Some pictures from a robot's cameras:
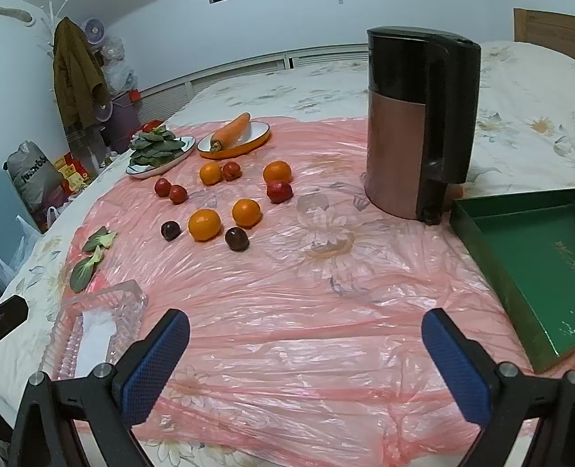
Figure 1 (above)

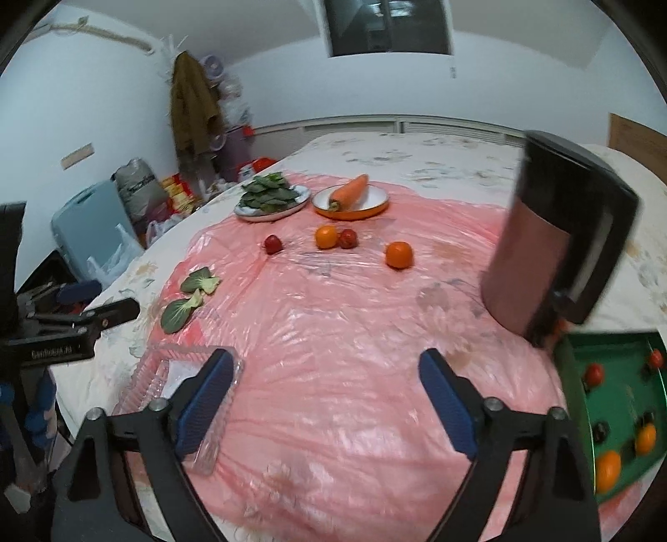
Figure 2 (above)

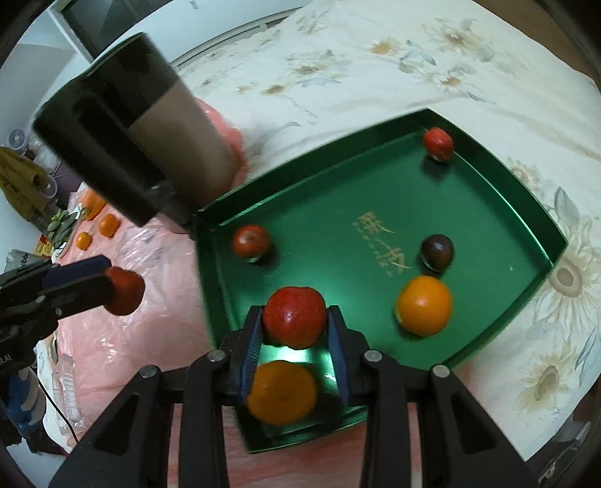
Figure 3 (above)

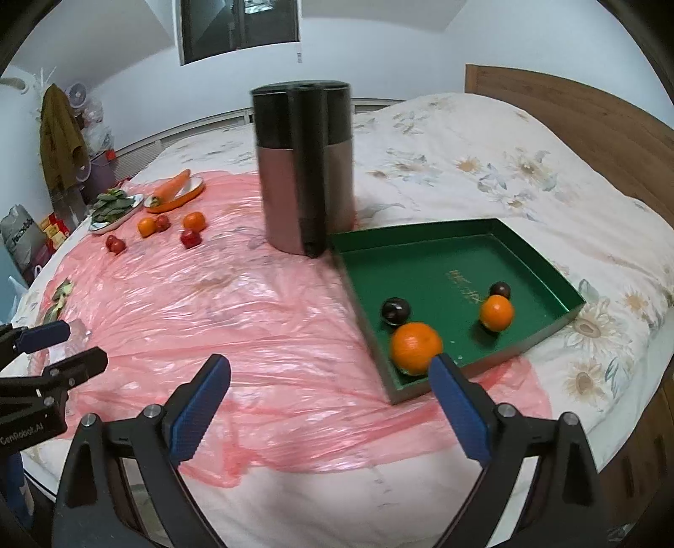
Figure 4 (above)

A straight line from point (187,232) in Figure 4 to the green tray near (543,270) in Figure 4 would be 553 millimetres long.
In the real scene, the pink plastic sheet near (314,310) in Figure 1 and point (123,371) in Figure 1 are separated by 185 millimetres, point to point.
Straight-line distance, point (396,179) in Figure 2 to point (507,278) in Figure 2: 478 millimetres.
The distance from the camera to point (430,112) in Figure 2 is 1467 millimetres.
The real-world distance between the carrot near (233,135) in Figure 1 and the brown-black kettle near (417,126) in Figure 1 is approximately 410 millimetres.
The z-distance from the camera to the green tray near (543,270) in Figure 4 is 283 millimetres.
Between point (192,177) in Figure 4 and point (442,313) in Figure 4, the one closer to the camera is point (442,313) in Figure 4.
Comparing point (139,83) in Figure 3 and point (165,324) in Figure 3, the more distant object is point (165,324) in Figure 3.
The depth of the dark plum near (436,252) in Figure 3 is 137 millimetres.
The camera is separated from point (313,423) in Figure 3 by 127 millimetres.
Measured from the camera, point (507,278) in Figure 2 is 259 millimetres away.
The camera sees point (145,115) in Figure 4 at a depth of 1367 millimetres.
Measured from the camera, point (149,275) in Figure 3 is 244 millimetres away.
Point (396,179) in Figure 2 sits 651 millimetres from the camera.
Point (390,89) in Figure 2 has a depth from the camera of 1451 millimetres.
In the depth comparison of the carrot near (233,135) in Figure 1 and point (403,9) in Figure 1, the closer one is the carrot near (233,135) in Figure 1.
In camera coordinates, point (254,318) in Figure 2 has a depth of 323 millimetres.
